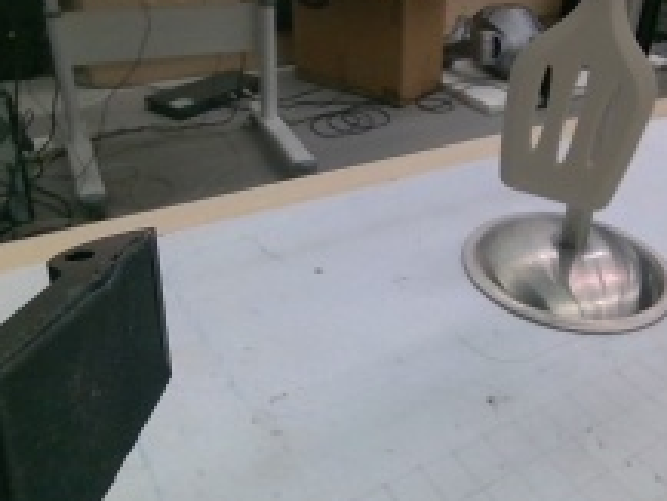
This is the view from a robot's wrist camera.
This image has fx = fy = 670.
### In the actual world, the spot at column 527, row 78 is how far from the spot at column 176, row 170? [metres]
roughly 1.71 m

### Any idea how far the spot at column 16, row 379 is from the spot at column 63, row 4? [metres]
roughly 2.29 m

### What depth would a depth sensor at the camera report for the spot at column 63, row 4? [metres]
roughly 2.07 m

